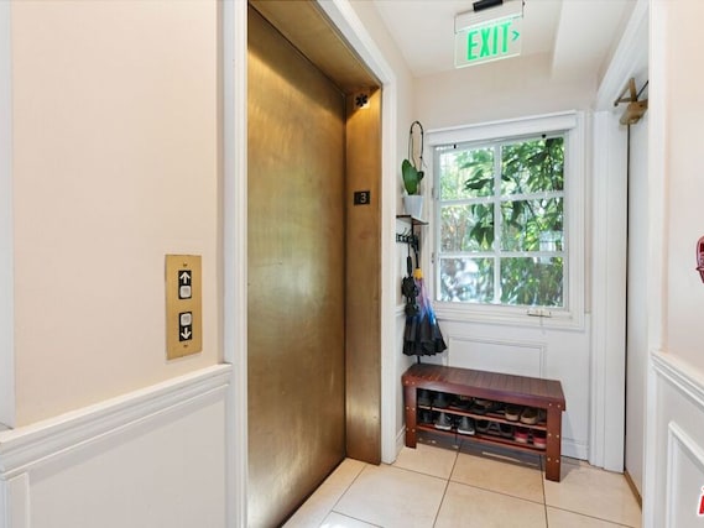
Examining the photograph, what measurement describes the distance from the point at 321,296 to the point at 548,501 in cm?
159

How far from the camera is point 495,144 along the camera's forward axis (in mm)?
2399

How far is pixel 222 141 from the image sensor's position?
0.96 meters

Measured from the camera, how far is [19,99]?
0.58 m

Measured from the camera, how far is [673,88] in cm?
107

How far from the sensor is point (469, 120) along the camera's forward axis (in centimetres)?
239

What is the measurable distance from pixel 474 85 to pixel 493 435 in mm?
2352

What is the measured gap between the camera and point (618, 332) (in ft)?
6.46

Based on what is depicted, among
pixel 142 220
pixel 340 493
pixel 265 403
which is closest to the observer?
pixel 142 220

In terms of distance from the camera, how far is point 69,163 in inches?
25.4

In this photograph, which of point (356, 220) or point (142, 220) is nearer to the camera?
point (142, 220)

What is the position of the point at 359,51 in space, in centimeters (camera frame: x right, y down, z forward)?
(4, -109, 175)

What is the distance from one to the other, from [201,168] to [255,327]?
75cm

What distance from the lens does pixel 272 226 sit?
1.55m

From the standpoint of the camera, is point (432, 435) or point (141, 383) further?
point (432, 435)

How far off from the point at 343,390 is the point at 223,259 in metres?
1.46

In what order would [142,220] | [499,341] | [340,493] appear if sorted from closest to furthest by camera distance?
1. [142,220]
2. [340,493]
3. [499,341]

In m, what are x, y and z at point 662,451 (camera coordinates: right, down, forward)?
(1.03, 0.63, 1.11)

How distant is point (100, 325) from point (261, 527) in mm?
1322

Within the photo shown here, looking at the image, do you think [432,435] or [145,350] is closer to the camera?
[145,350]

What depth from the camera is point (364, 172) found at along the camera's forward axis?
6.86 ft

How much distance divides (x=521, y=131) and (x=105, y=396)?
2.50 meters

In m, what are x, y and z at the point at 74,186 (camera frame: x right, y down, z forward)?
(-0.52, -0.15, 0.65)
